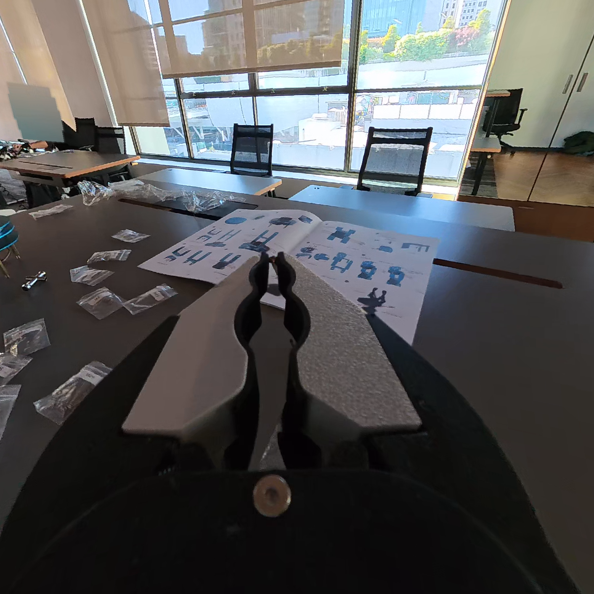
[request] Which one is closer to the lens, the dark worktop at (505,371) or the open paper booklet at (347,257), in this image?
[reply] dark worktop
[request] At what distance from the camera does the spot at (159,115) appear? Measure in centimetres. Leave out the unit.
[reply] 409.7
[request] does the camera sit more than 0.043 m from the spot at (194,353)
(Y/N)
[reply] Y
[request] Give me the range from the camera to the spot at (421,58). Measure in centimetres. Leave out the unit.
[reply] 276.1
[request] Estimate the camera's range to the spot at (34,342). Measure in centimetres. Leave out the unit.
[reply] 33.2
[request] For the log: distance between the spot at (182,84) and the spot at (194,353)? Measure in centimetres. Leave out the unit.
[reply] 502.1
